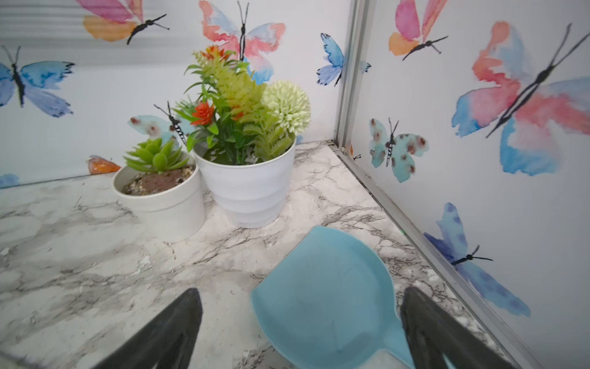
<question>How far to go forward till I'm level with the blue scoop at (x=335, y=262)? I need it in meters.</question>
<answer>0.128 meters.</answer>
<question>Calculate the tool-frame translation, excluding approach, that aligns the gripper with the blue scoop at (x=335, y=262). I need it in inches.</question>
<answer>Right: 1.9 inches / down: 4.3 inches.</answer>
